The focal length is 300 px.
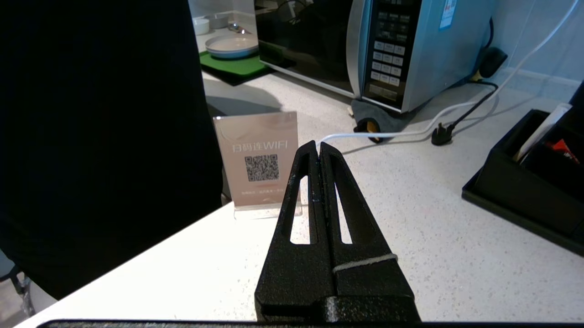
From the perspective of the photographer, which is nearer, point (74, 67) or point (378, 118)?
point (74, 67)

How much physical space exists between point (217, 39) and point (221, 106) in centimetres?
45.2

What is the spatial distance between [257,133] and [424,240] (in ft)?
0.846

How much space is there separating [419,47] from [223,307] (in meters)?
0.511

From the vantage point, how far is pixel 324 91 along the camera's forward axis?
76.7 centimetres

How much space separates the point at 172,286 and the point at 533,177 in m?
0.455

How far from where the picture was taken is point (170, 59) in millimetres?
446

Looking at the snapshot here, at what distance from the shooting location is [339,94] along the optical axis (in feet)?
2.450

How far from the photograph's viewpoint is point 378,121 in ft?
1.866

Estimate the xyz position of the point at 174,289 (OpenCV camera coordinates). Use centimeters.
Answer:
(-14.1, 14.3, 34.5)

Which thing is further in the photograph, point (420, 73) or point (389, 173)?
point (420, 73)

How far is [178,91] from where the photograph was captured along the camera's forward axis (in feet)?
1.558

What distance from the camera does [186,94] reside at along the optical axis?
0.487 meters

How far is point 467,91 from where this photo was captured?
71.0cm

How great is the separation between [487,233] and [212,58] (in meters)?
0.915

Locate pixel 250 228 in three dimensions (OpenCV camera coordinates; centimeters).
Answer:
(-6.1, 8.4, 41.2)

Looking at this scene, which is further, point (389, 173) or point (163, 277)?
point (389, 173)

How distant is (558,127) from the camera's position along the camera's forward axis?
44.3 centimetres

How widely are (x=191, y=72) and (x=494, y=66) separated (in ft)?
2.319

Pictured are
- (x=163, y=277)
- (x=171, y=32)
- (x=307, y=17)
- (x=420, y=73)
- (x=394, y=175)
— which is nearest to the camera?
(x=163, y=277)

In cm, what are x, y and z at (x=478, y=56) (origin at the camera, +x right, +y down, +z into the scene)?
(45.4, -27.7, 72.4)

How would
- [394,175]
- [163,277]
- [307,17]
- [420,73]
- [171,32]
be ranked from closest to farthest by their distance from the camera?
[163,277]
[171,32]
[394,175]
[420,73]
[307,17]

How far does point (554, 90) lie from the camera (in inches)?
26.41
